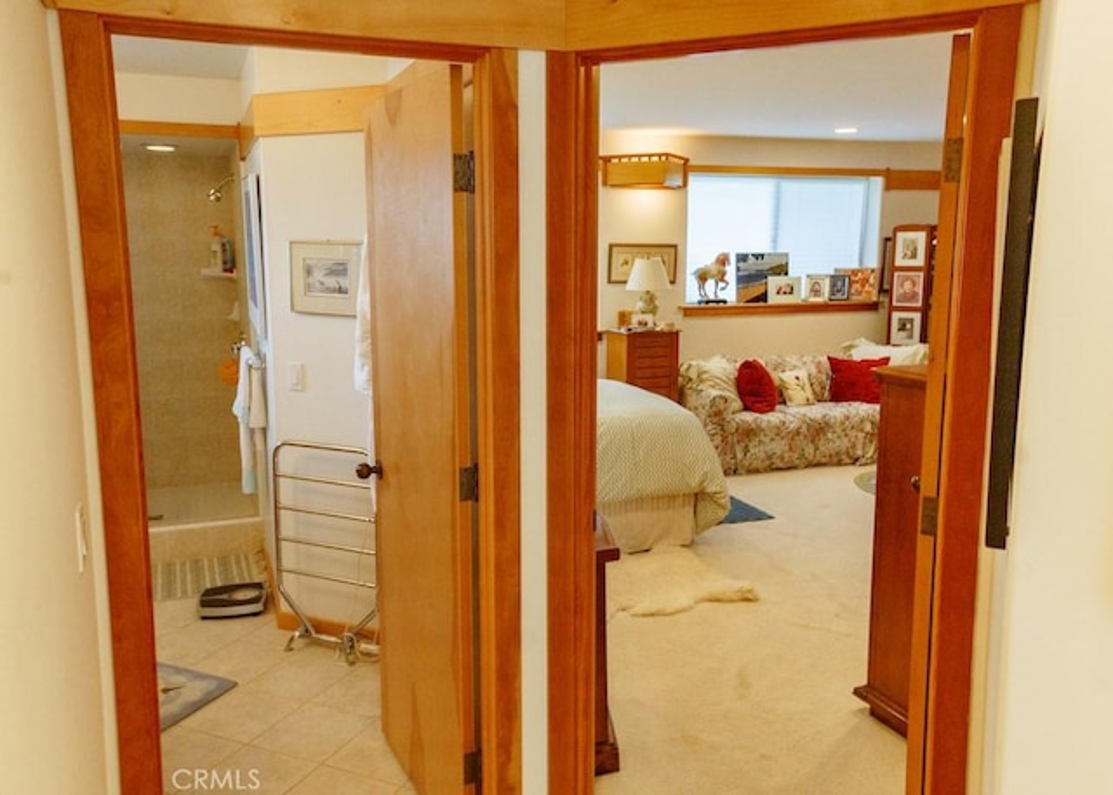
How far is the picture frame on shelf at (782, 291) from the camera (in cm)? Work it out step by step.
Opposite edges: (766, 290), (802, 290)
True size ≈ 32.3 cm
Apparent size = 802 - 766 = 36 px
Focal length ≈ 850 px
Distance from the camera = focal length · true size / apparent size = 850 · 32.3 / 36 = 762.6 cm
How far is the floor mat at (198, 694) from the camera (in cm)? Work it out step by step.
Opposite edges: (158, 684), (237, 684)
True size ≈ 29.4 cm
Apparent size = 237 - 158 = 79 px
Distance from the camera = focal length · true size / apparent size = 850 · 29.4 / 79 = 316.3 cm
